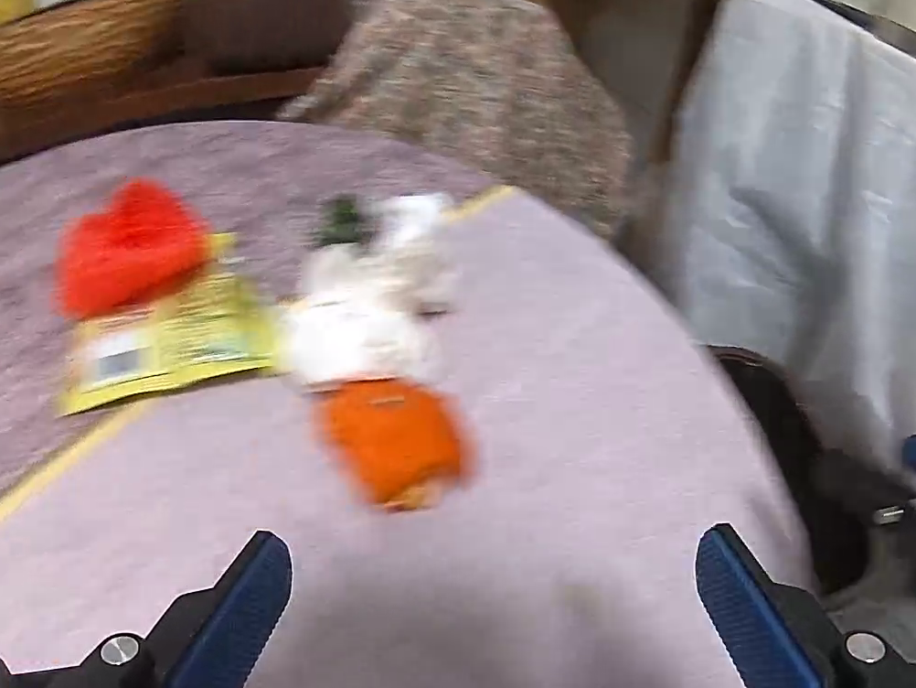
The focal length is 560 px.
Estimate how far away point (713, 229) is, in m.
0.646
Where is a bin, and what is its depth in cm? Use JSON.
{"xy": [767, 389], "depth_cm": 56.0}
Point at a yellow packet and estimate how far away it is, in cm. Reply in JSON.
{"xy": [173, 343], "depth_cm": 22.9}
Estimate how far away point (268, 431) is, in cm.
22.2
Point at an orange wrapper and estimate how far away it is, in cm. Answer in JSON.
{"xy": [397, 439], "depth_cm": 20.3}
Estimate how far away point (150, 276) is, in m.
0.236
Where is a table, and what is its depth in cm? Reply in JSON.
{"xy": [538, 682], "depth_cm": 16.6}
